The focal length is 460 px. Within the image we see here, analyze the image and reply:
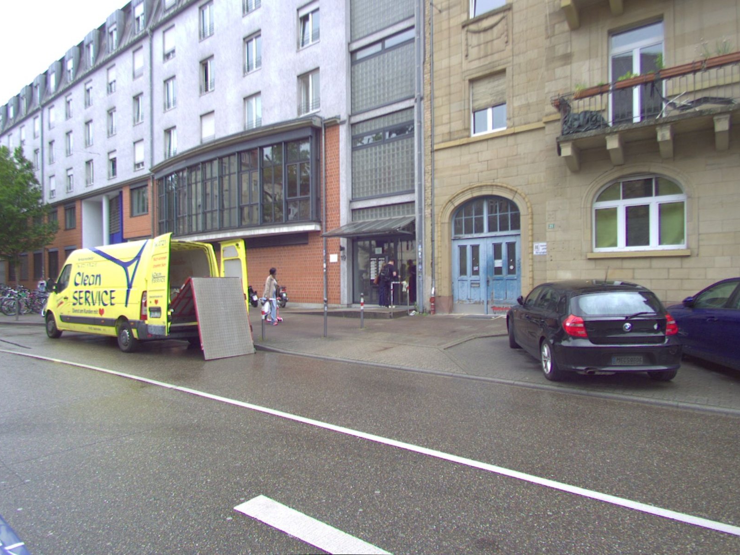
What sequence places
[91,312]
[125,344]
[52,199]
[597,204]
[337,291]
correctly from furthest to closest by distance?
[52,199]
[337,291]
[597,204]
[91,312]
[125,344]

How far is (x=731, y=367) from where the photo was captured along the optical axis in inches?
294

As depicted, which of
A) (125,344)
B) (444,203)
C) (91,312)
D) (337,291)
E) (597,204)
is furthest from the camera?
(337,291)

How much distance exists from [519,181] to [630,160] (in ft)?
9.38

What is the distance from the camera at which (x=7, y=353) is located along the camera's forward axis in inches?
386

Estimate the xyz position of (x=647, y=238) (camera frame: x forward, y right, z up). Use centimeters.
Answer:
(1180, 682, 94)

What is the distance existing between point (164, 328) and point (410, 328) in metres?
6.40

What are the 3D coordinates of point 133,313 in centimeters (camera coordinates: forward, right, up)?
(959, -506, -75)

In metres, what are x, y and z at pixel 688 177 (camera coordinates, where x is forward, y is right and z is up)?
(11.11, 7.35, 2.24)

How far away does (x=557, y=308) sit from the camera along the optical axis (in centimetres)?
785

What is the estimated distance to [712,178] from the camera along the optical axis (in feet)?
35.5

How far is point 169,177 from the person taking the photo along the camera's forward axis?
2411cm

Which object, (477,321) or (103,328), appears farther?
(477,321)

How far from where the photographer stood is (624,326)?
632cm

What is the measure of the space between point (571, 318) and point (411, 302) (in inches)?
469

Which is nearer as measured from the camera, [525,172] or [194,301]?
[194,301]

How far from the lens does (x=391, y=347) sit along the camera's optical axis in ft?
32.6

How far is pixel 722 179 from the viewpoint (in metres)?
10.7

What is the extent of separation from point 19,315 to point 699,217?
2392 centimetres

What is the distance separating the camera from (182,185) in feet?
82.1

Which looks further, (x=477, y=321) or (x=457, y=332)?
(x=477, y=321)

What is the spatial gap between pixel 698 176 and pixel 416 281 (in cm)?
795

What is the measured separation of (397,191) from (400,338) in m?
7.26
